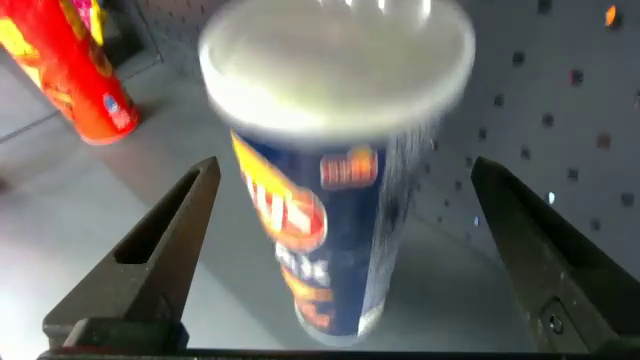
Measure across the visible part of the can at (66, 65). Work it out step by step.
Real size ≈ 6.3 cm
Edge pixels: (37, 84), (98, 46)
Apparent size = √((98 − 37)² + (84 − 46)²) = 72 px
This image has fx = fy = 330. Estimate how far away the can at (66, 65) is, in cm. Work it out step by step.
Depth = focal length × real size ÷ apparent size = 330 × 6.3 ÷ 72 = 28.9 cm
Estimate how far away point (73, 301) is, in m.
0.07
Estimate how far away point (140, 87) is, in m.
0.42
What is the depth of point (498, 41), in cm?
17.5
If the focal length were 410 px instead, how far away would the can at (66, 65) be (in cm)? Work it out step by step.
Depth = focal length × real size ÷ apparent size = 410 × 6.3 ÷ 72 = 35.9 cm
